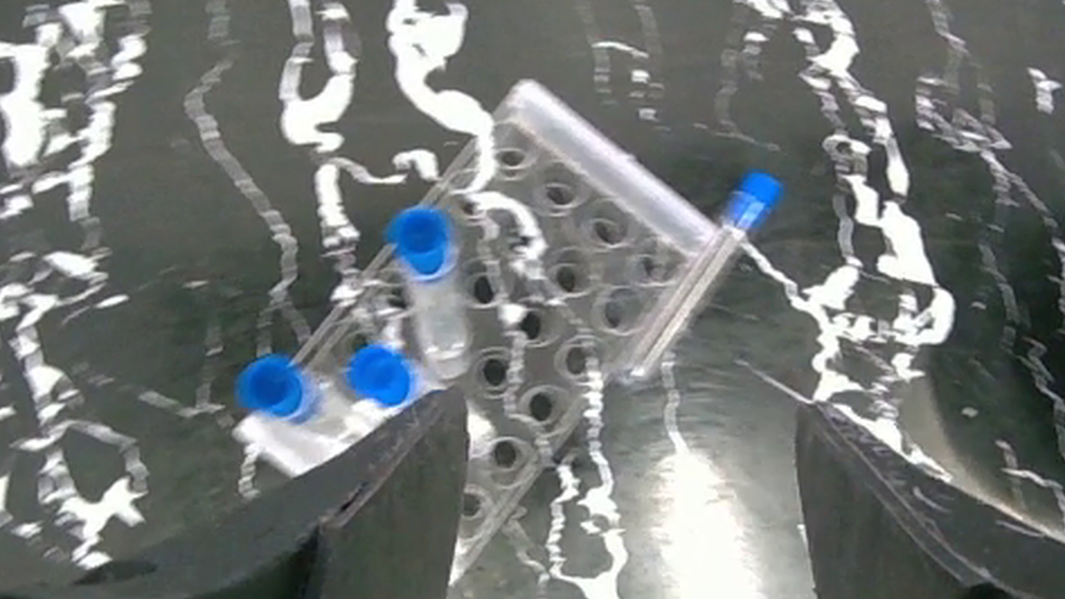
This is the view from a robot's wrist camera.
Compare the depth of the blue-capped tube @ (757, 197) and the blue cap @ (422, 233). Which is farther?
Between the blue-capped tube @ (757, 197) and the blue cap @ (422, 233), the greater distance from the camera belongs to the blue-capped tube.
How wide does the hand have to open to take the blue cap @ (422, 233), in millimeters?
A grasp on the blue cap @ (422, 233) requires a jaw opening of about 14 millimeters.
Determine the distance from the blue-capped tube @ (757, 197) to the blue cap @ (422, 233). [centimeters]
The estimated distance from the blue cap @ (422, 233) to the blue-capped tube @ (757, 197) is 13.2 centimeters.
